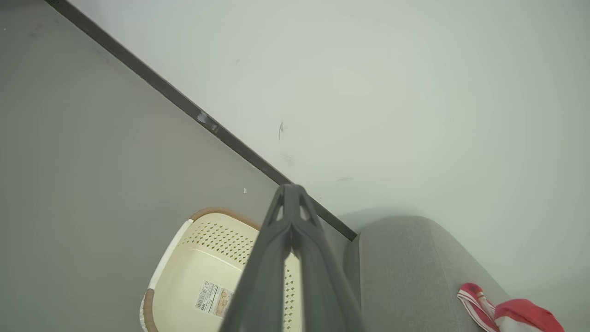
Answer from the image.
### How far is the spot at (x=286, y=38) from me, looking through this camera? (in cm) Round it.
The depth is 51 cm.

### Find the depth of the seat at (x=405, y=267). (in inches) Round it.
It's about 22 in away.

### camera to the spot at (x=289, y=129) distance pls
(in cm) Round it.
That's 65 cm.

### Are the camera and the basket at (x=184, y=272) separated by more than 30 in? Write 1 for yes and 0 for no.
0

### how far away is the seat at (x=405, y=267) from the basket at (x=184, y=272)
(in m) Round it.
0.52 m

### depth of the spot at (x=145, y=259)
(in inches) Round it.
17 in from the camera.

